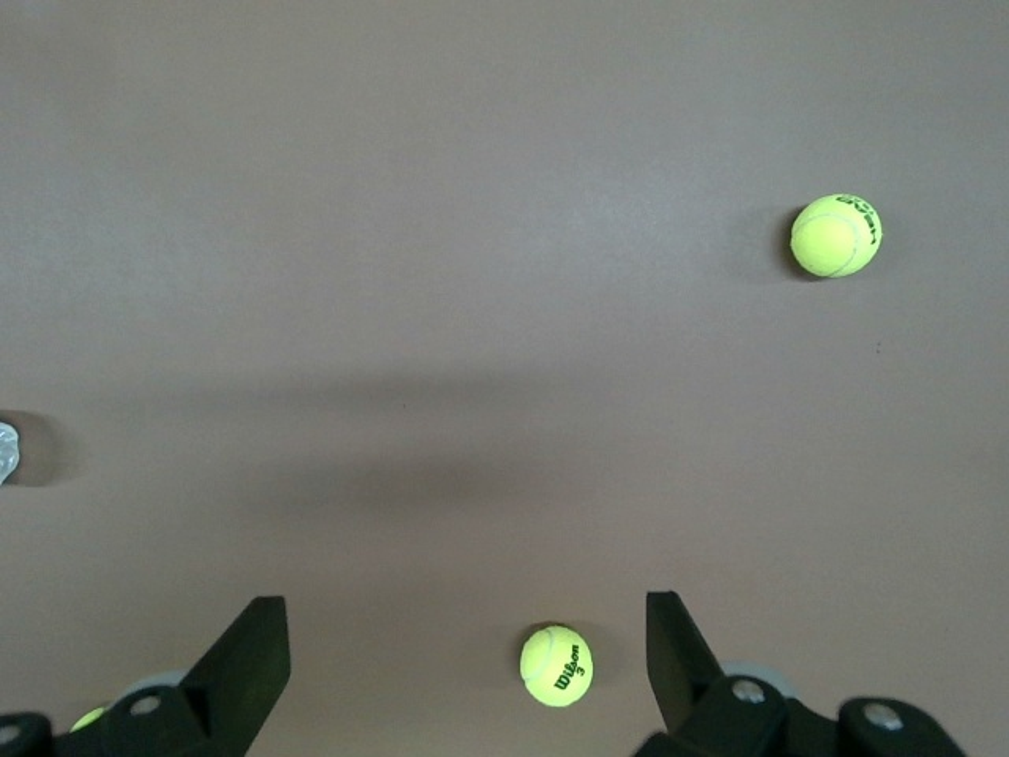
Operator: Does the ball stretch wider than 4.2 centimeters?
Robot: yes
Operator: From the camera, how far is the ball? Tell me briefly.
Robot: The depth is 54.7 centimeters.
